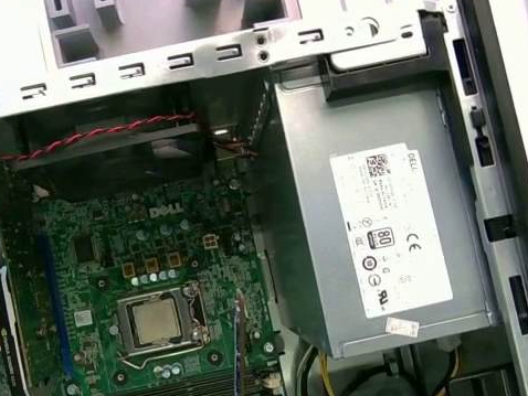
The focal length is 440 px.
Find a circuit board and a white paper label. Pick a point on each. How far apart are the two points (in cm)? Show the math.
Circuit board: at (134, 260), depth ≈ 34.5 cm
White paper label: at (382, 190), depth ≈ 20.7 cm
Gap in the image plane ≈ 14.6 cm
Depth gap = 34.5 − 20.7 = 13.8 cm
Total distance = √(gap in the image plane² + depth gap²) = √(14.6² + 13.8²) = 20.1 cm
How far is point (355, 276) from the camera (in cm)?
20.5
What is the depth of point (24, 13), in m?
0.37
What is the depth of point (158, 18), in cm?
36.3
